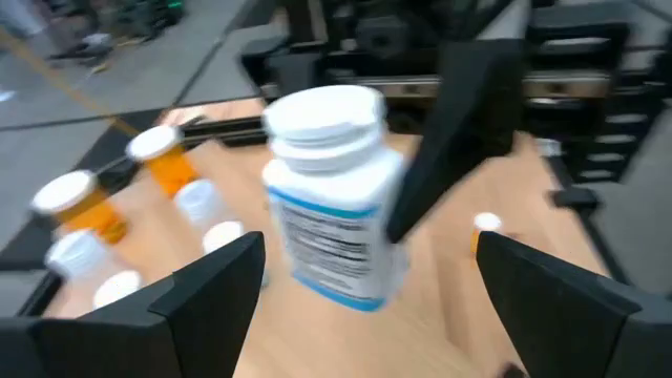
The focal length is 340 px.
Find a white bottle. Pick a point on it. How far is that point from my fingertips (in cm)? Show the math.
Where the fingertips would meet: pixel (370, 251), depth ≈ 11.0 cm
White bottle: pixel (332, 173), depth ≈ 11.3 cm
Forward = object depth - fingertip depth = 11.3 - 11.0 = 0.3 cm
Right of the fingertips ≈ -1.2 cm
Down from the fingertips ≈ -2.5 cm
Straight-line distance = sqrt(forward^2 + right^2 + down^2) = sqrt(0.3^2 + (-1.2)^2 + (-2.5)^2) = 2.8 cm
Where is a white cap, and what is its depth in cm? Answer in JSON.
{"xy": [70, 187], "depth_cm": 29.7}
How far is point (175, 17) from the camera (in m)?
4.33
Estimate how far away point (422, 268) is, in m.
0.42
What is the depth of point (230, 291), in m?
0.09
